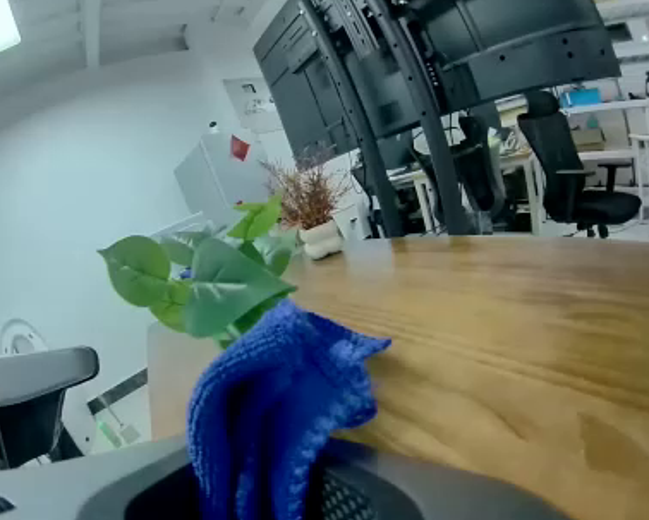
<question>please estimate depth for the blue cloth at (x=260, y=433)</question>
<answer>Along the camera's viewing axis, the blue cloth at (x=260, y=433) is 0.074 meters out.</answer>
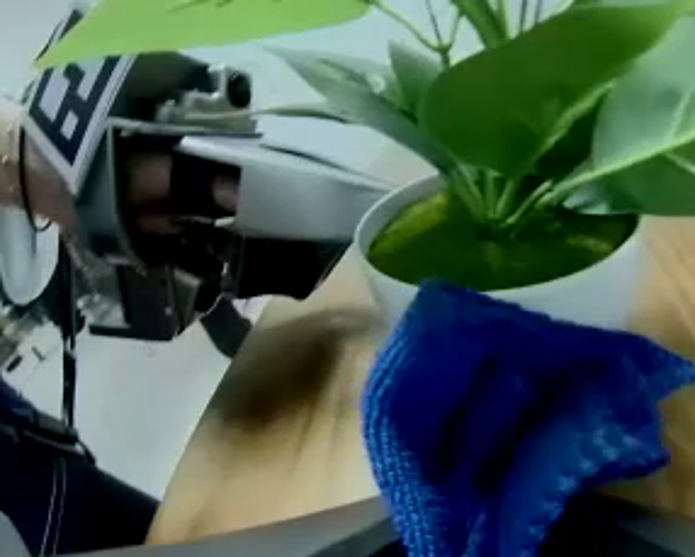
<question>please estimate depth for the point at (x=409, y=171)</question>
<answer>Along the camera's viewing axis, the point at (x=409, y=171) is 0.450 meters out.</answer>
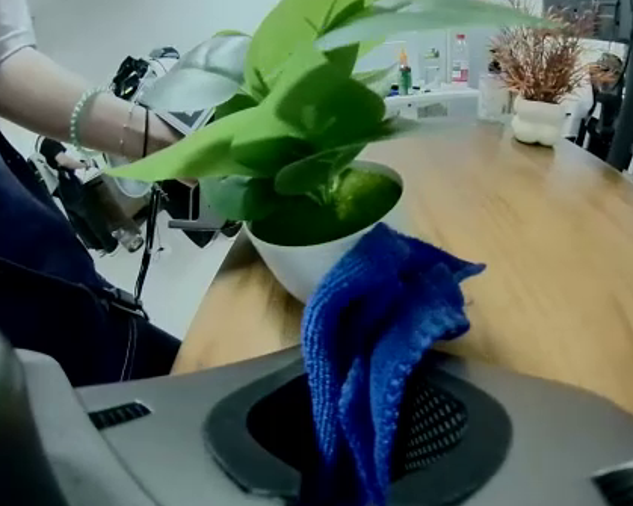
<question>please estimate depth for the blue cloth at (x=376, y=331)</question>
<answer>Along the camera's viewing axis, the blue cloth at (x=376, y=331) is 0.087 meters out.</answer>
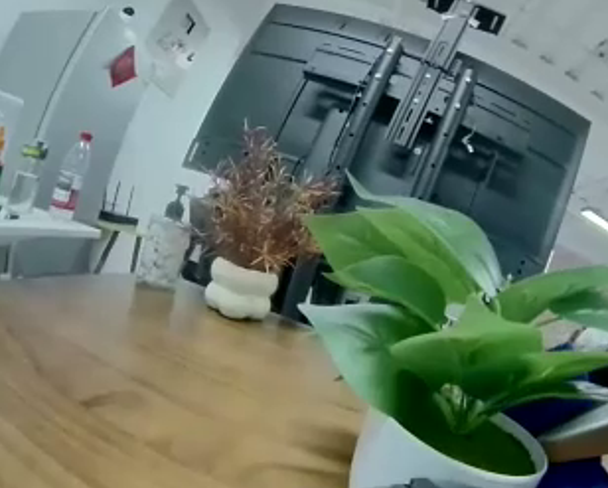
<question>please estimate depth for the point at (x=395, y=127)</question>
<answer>Along the camera's viewing axis, the point at (x=395, y=127) is 0.813 meters out.</answer>
